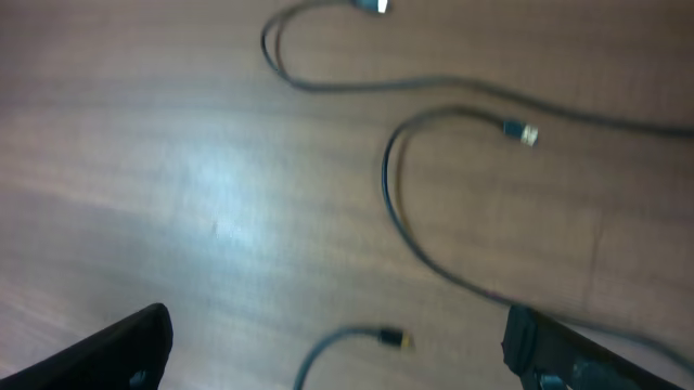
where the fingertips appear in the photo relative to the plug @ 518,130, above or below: Below.
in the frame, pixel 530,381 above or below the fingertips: Below.
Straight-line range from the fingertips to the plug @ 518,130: 32.5 centimetres.
